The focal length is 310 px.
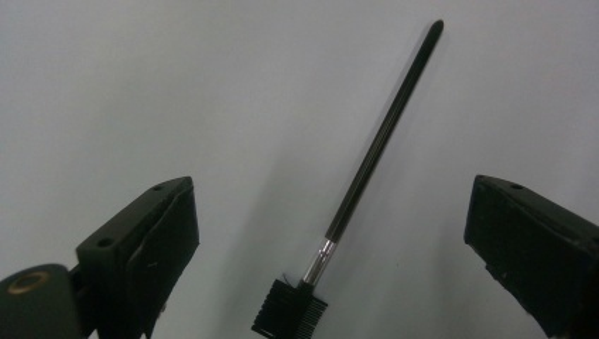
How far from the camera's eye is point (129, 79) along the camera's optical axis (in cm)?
15.5

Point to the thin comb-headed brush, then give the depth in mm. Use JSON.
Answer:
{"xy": [373, 154], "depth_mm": 140}

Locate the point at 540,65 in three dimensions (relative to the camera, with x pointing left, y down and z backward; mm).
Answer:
(-114, -49, -144)

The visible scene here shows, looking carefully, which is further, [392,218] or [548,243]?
[392,218]

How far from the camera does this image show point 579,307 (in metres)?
0.06

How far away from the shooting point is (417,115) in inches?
5.67

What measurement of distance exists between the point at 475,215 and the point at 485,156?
0.06 meters

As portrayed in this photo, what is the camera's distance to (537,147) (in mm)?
139

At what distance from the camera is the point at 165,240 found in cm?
7.6

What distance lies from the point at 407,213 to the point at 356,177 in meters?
0.03

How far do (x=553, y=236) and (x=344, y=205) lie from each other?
8.0cm

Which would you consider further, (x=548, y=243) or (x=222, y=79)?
(x=222, y=79)

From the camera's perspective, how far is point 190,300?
138 millimetres

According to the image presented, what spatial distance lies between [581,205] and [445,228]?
6.0cm

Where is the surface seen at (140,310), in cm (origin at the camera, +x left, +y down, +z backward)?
(3.4, 3.0, -6.5)

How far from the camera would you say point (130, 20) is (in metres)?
0.16

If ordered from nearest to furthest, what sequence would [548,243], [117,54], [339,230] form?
[548,243] < [339,230] < [117,54]

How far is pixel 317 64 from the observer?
0.494 ft
